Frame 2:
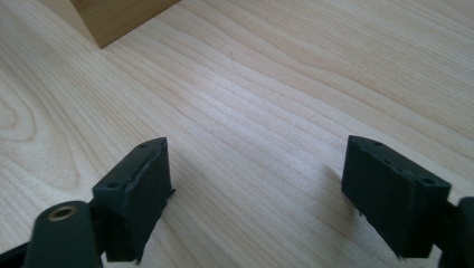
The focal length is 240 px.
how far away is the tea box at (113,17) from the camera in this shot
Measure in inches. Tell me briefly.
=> Somewhere near 5.4 inches.
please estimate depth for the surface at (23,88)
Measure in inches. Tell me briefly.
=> Roughly 5.0 inches.
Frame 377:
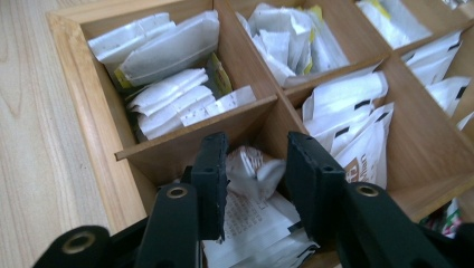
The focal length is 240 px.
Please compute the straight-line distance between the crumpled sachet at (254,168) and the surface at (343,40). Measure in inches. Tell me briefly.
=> Best guess: 3.9 inches.
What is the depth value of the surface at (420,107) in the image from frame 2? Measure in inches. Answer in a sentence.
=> It's roughly 4.8 inches from the lens.
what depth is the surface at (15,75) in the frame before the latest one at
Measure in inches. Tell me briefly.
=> Somewhere near 5.2 inches.
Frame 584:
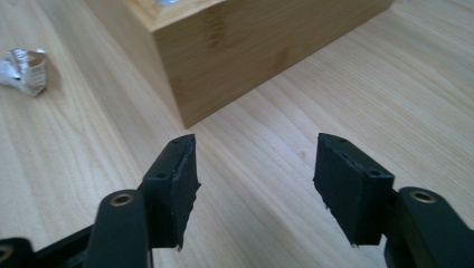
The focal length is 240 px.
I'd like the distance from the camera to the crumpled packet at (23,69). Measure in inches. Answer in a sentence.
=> It's about 6.5 inches away.
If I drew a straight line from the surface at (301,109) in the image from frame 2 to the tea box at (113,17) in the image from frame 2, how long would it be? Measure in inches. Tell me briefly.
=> Somewhere around 4.6 inches.
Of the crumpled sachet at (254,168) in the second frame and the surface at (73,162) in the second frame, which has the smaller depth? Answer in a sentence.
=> The crumpled sachet at (254,168) in the second frame is the nearer one.
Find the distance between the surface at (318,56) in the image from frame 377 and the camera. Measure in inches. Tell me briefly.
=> About 5.9 inches.
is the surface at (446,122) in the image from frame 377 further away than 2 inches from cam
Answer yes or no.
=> Yes
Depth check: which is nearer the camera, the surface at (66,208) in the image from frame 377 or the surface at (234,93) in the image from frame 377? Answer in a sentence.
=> It looks like the surface at (234,93) in the image from frame 377 is nearer.
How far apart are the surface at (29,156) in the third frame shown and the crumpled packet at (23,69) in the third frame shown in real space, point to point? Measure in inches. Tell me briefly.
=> 2.4 inches or so.
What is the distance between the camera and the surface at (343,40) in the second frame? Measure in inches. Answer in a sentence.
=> It's roughly 5.8 inches from the lens.
